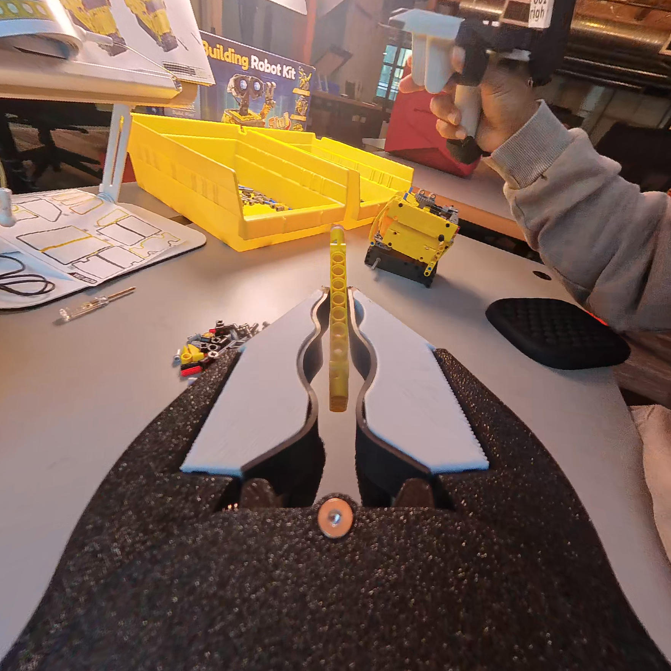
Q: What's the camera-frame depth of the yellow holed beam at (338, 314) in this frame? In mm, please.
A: Roughly 129 millimetres from the viewpoint.
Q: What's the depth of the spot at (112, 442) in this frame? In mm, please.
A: Roughly 192 millimetres from the viewpoint.
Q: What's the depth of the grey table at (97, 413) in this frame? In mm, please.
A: Roughly 204 millimetres from the viewpoint.
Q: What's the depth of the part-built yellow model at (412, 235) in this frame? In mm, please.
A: Roughly 404 millimetres from the viewpoint.
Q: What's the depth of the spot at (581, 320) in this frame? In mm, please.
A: Roughly 413 millimetres from the viewpoint.
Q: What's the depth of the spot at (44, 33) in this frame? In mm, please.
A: Roughly 190 millimetres from the viewpoint.
